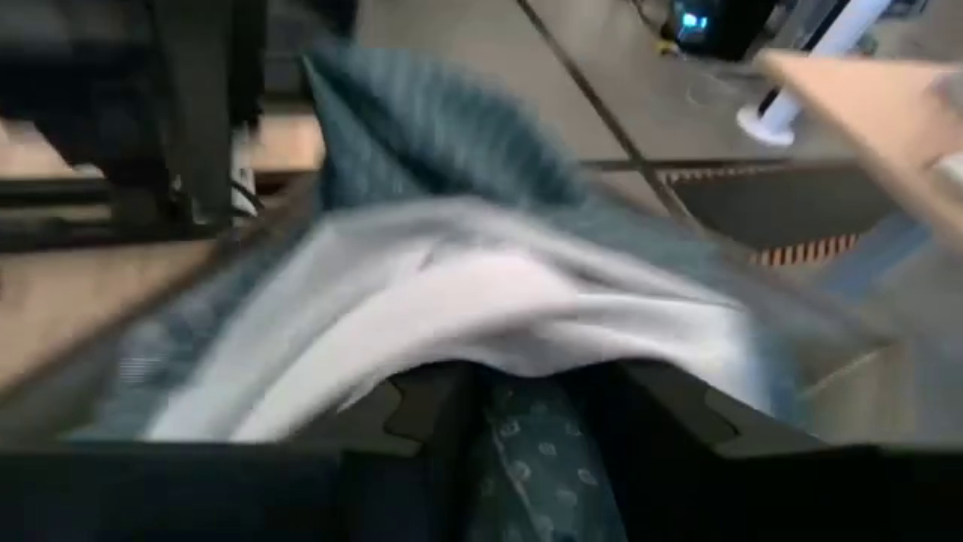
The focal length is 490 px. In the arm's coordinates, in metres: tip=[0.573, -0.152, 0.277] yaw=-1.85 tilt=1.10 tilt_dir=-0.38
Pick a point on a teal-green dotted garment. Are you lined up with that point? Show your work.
Teal-green dotted garment: at (527, 452)
Where the gripper would land, going straight down: (527, 355)
Offset right in the image ≈ -0.002 m
Offset up in the image ≈ -0.022 m
Image right, in the arm's axes = (cos(yaw), sin(yaw)) = (cos(-1.85), sin(-1.85)) = (-0.276, -0.961)
Image up, in the arm's axes = (-sin(yaw), cos(yaw)) = (0.961, -0.276)
Move = offset right × image right + offset up × image up = -0.002 × (-0.276, -0.961) + (-0.022) × (0.961, -0.276) = (-0.021, 0.008) m
Target = tip + move = (0.573, -0.152) + (-0.021, 0.008) = (0.552, -0.144) m
Length of the move = √((-0.021)² + 0.008²) = 0.022 m
Lined up (within 0.02 m)? 0.022 ≥ 0.02, so no
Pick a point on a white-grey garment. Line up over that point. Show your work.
White-grey garment: at (512, 301)
Where the gripper would land, going straight down: (527, 355)
Offset right in the image ≈ -0.009 m
Offset up in the image ≈ -0.002 m
Image right, in the arm's axes = (cos(yaw), sin(yaw)) = (cos(-1.85), sin(-1.85)) = (-0.276, -0.961)
Image up, in the arm's axes = (-sin(yaw), cos(yaw)) = (0.961, -0.276)
Move = offset right × image right + offset up × image up = -0.009 × (-0.276, -0.961) + (-0.002) × (0.961, -0.276) = (0.001, 0.009) m
Target = tip + move = (0.573, -0.152) + (0.001, 0.009) = (0.574, -0.143) m
Length of the move = √(0.001² + 0.009²) = 0.009 m
Lined up before moving (within 0.02 m)? 0.009 < 0.02, so yes
